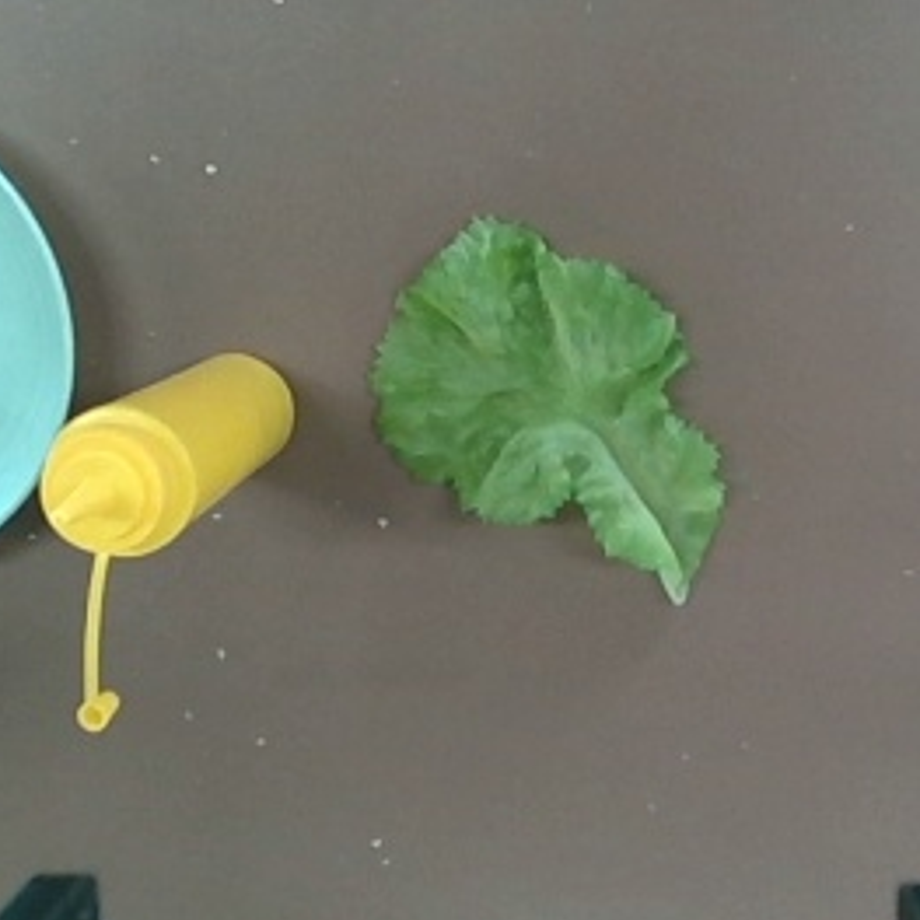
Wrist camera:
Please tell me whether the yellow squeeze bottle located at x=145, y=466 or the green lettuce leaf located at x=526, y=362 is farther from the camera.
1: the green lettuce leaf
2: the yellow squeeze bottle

1: the green lettuce leaf

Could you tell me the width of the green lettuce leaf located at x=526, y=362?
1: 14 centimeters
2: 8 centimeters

1: 14 centimeters

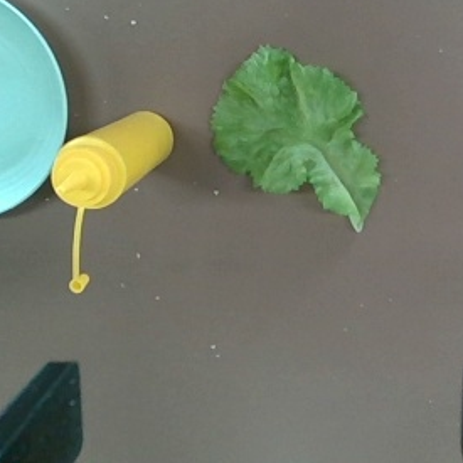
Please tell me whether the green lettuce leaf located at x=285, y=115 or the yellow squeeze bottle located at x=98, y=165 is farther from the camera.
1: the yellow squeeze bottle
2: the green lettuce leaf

2: the green lettuce leaf

